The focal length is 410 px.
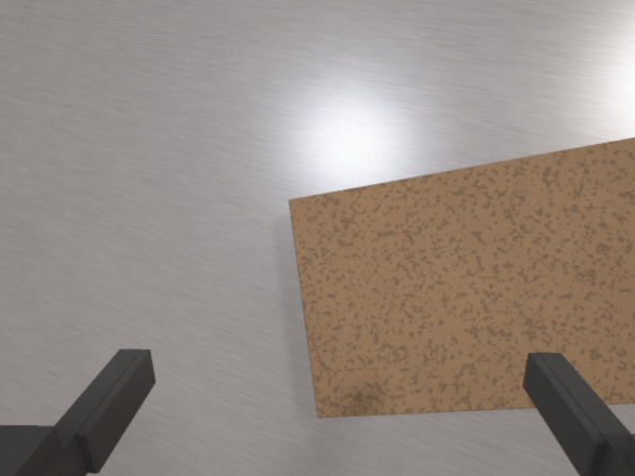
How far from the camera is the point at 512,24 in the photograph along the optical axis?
0.632 feet

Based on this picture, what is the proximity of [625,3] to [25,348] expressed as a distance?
1.246 feet

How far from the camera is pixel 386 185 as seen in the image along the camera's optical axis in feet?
0.601

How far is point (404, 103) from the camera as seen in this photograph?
20.5 cm

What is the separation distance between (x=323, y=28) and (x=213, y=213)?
118 mm

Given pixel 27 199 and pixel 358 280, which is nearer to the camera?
pixel 358 280

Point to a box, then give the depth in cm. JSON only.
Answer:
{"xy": [490, 281], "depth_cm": 17.1}

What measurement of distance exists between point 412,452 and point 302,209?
13.1 cm

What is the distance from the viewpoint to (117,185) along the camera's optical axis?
0.816 feet

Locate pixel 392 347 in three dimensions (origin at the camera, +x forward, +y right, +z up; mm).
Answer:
(181, 33, -49)

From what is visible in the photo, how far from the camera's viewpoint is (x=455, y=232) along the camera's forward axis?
17.5 cm

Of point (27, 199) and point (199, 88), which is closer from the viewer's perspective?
point (199, 88)

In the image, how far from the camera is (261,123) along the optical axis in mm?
225

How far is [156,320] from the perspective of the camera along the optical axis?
0.785 ft

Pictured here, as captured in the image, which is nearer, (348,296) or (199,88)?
(348,296)

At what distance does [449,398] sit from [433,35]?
0.173m

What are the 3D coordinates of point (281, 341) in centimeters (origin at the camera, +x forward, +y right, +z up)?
(21.9, -1.9, -5.5)

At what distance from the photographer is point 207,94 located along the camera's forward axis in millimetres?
234
